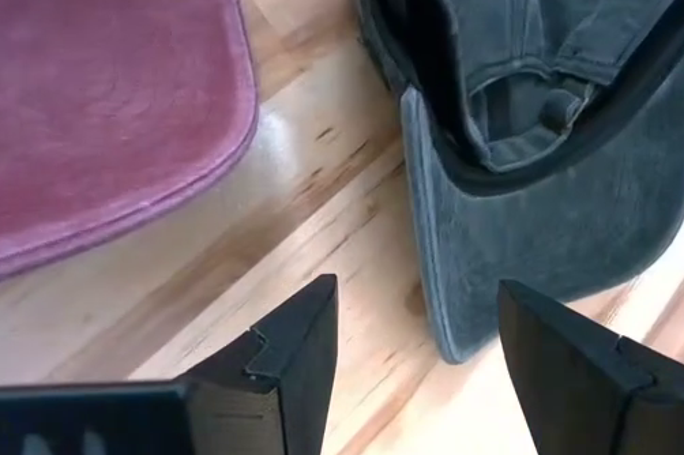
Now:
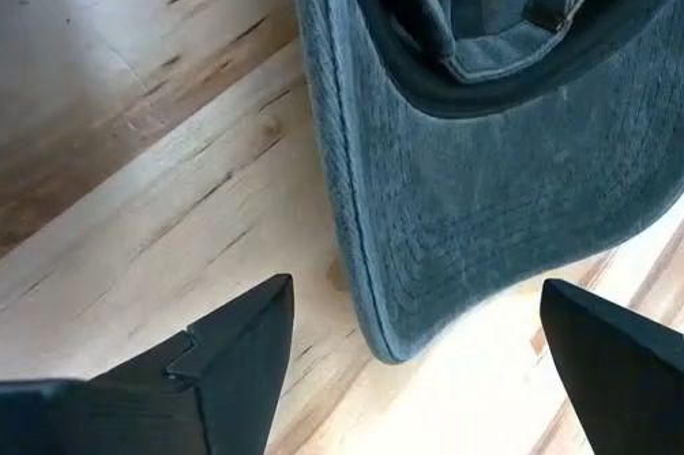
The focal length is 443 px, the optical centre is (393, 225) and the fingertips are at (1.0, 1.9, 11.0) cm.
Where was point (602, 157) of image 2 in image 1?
[605, 216]
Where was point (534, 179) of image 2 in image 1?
[552, 234]
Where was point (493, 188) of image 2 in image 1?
[521, 242]
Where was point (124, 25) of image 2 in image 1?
[294, 153]
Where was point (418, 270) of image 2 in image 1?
[468, 300]
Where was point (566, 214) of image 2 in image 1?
[579, 259]
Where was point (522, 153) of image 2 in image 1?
[542, 216]
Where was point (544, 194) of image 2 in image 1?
[561, 244]
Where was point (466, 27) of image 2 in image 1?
[498, 131]
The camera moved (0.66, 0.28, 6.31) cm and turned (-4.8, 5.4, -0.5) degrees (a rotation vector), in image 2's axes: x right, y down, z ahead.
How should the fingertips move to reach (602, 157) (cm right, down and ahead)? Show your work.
In image 1: (605, 216)
Lens distortion: small
With the camera's turn undone = (605, 216) rotated by (4.8, -5.4, 0.5) degrees = (557, 181)
Parallax in x = 557 - 602 = -45 px
Pixels from centre = 557 - 393 = 164 px
Depth = (focal length * move right - pixels from centre * move ahead) / parallax = (443 * 0.66 - 164 * 6.31) / (-45) = (292.38 - 1034.84) / (-45) = -742.46 / (-45) = 16.5 cm
Right of the camera = (x - centre x) * depth / focal length = (602 - 393) * 16.5 / 443 = 7.8 cm
Down from the camera = (y - centre y) * depth / focal length = (157 - 225) * 16.5 / 443 = -2.5 cm
Offset = (right, down, depth) - fingertips = (7.8, -2.5, 16.5) - (1.0, 1.9, 11.0) = (6.8, -4.4, 5.5) cm
Is that point where the fingertips would close? no
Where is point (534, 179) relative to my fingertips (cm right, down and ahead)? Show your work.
In image 1: (552, 234)
Lens distortion: small
With the camera's turn undone = (552, 234) rotated by (4.8, -5.4, 0.5) degrees = (507, 198)
Parallax in x = 507 - 534 = -27 px
Pixels from centre = 507 - 393 = 114 px
Depth = (focal length * move right - pixels from centre * move ahead) / parallax = (443 * 0.66 - 114 * 6.31) / (-27) = (292.38 - 719.34) / (-27) = -426.96 / (-27) = 15.8 cm
Right of the camera = (x - centre x) * depth / focal length = (534 - 393) * 15.8 / 443 = 5.0 cm
Down from the camera = (y - centre y) * depth / focal length = (179 - 225) * 15.8 / 443 = -1.6 cm
Offset = (right, down, depth) - fingertips = (5.0, -1.6, 15.8) - (1.0, 1.9, 11.0) = (4.0, -3.5, 4.8) cm
Is that point where the fingertips would close? no
